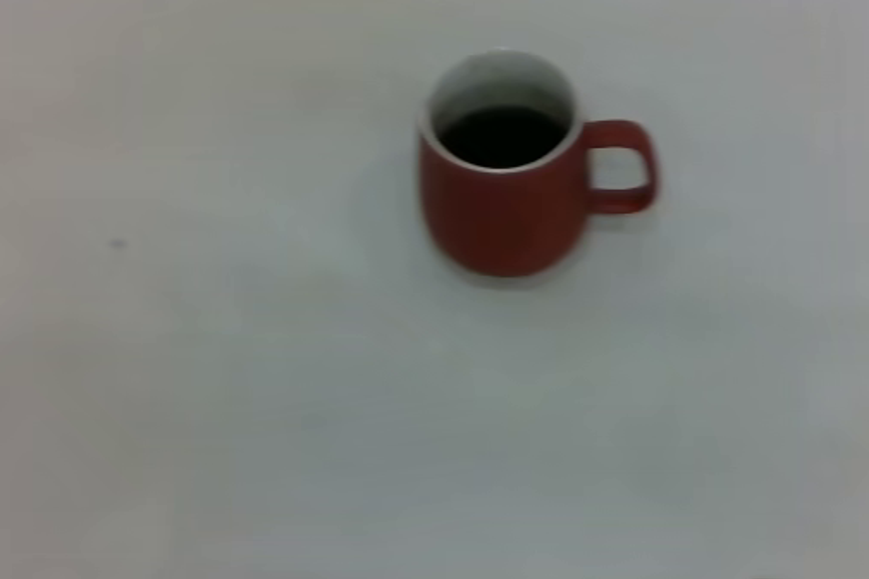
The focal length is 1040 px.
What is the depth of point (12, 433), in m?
0.526
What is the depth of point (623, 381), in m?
0.528
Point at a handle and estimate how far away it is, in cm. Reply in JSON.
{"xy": [625, 169], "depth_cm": 59.4}
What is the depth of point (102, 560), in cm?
49.2
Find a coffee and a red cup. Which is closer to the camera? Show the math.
Coffee: pixel (505, 133), depth ≈ 54.7 cm
Red cup: pixel (510, 185), depth ≈ 48.5 cm
Compare the depths: 48.5 < 54.7
Answer: red cup
